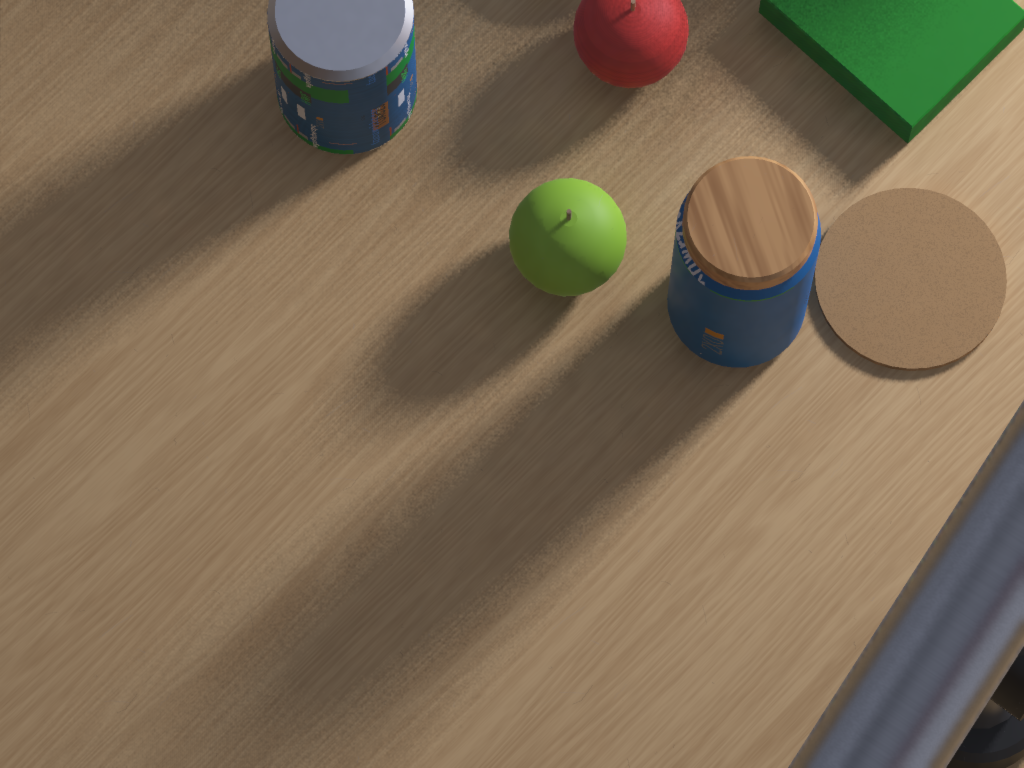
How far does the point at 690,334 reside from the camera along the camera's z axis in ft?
7.024

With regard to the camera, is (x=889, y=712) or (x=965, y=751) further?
(x=965, y=751)

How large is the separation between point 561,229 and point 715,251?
113 mm

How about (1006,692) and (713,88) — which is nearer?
(1006,692)

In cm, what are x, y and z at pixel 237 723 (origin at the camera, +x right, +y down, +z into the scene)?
(-13.8, 17.1, 210.6)

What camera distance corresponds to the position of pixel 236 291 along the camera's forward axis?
217.7cm

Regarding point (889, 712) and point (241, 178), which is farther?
point (241, 178)

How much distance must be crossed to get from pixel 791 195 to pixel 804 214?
0.46 inches

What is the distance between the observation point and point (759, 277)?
2.042m

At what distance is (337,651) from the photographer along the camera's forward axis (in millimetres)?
2117

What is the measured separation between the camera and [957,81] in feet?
7.186

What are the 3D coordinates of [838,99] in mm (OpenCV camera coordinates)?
(173, -151, 2212)

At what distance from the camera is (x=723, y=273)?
80.44 inches

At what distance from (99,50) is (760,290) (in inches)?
15.75

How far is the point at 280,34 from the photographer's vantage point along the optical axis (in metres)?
2.103

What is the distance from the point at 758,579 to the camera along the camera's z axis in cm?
213.0

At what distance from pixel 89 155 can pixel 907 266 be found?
1.422 ft

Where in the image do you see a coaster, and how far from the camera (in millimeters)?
(910, 279), 2177 millimeters
